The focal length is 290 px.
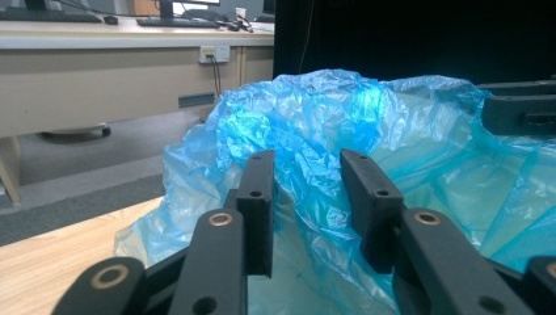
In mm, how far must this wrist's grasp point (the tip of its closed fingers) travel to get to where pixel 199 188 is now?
61

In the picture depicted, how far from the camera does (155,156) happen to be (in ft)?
5.64

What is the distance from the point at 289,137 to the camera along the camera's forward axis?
16.5cm

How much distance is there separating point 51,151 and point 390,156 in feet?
6.60

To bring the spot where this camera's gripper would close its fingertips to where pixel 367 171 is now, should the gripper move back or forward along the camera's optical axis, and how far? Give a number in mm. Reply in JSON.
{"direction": "back", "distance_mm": 19}

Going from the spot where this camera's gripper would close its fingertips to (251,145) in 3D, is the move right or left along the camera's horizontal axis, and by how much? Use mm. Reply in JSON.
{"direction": "left", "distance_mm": 24}

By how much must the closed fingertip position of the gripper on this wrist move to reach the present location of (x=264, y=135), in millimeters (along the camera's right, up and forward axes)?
(-18, 20, 48)

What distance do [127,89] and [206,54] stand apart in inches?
16.71

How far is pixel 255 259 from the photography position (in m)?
0.08

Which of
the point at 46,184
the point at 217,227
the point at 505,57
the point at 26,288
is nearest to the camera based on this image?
the point at 217,227

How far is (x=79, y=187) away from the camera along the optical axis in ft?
4.64

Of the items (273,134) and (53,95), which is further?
(53,95)

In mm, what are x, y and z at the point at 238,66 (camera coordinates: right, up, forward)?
(-234, 525, 1633)

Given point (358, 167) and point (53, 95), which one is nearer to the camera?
point (358, 167)

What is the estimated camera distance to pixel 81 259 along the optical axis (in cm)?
41.0

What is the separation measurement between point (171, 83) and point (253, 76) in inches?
19.49

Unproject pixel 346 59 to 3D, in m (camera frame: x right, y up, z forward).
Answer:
(0.355, 0.511, 1.483)

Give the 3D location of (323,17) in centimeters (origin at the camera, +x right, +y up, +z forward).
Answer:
(21.9, 68.9, 139.6)

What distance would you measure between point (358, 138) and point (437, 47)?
115.5cm

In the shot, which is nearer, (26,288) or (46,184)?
(26,288)

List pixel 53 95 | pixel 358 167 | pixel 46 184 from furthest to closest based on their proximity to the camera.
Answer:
pixel 46 184
pixel 53 95
pixel 358 167

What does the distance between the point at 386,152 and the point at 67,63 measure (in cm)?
141.0

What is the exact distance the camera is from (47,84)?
1.17 m

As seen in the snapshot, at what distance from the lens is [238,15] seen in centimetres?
178.8

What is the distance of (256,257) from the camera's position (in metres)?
0.08

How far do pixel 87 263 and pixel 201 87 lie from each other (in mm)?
1289

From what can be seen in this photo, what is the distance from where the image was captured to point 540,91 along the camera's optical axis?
198 mm
